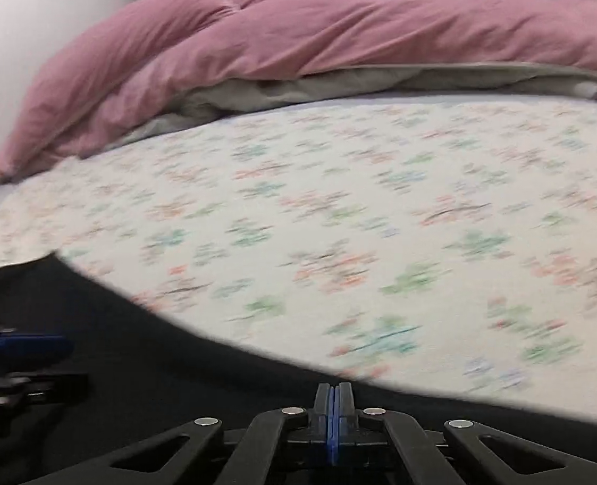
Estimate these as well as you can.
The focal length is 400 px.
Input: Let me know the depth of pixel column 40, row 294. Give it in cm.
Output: 27.4 cm
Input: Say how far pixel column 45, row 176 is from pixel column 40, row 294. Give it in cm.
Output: 65.0 cm
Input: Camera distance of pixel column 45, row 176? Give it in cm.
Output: 77.1 cm
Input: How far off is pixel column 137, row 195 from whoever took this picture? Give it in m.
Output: 0.461 m
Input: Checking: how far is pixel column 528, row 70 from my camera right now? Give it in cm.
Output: 54.1 cm
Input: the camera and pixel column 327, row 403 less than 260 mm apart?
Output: yes
